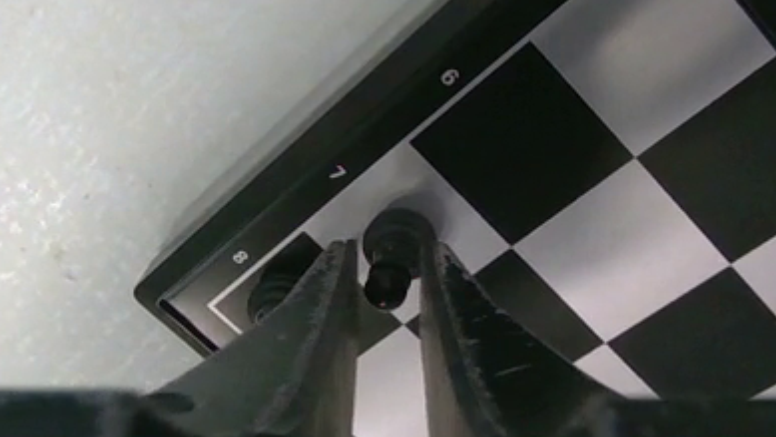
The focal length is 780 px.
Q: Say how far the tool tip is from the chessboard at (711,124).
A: 6.6 cm
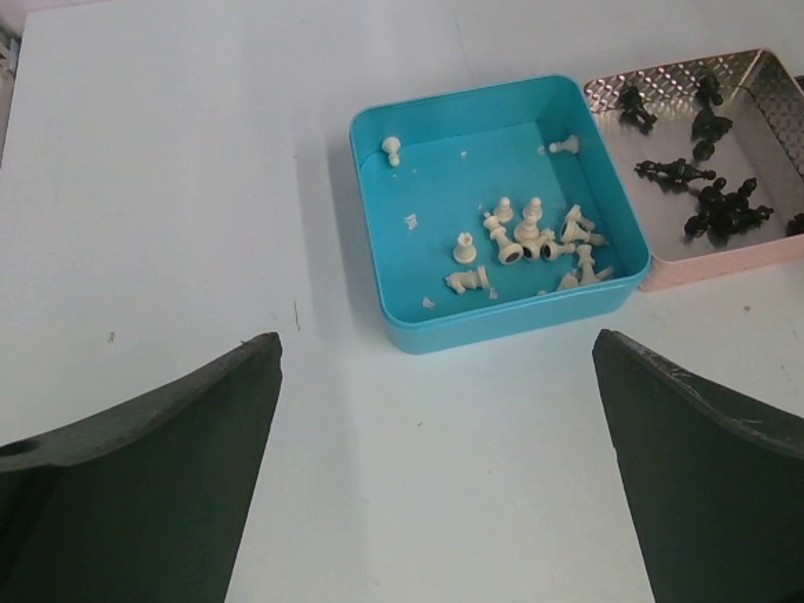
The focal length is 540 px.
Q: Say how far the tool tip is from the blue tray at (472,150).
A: 33.8 cm
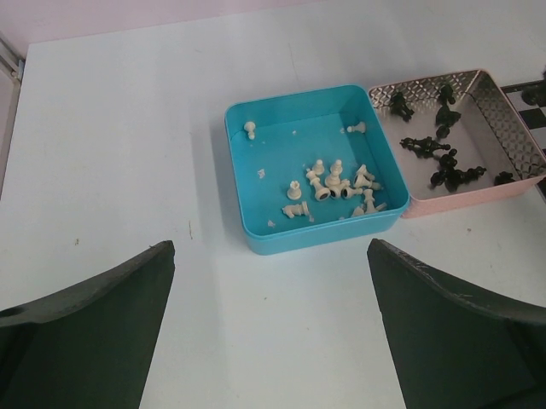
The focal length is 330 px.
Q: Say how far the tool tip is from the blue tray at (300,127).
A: 34.4 cm
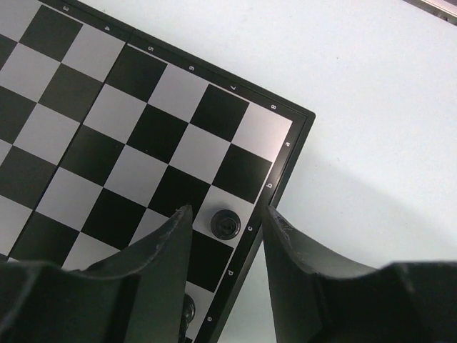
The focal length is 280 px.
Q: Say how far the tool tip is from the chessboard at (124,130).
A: 9.1 cm
